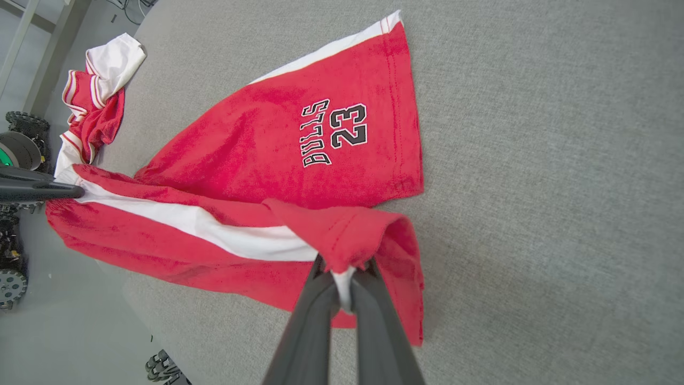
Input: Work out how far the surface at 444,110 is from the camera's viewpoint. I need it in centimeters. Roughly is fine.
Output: It's about 21 centimeters away.
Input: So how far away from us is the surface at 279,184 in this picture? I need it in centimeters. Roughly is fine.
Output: Depth: 23 centimeters.
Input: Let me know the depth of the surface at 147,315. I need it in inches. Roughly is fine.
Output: Roughly 13 inches from the viewpoint.
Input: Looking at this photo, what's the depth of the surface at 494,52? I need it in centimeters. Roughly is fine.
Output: About 20 centimeters.
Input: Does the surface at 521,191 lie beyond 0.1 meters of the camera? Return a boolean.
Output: True
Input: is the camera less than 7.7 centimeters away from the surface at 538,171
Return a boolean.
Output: False
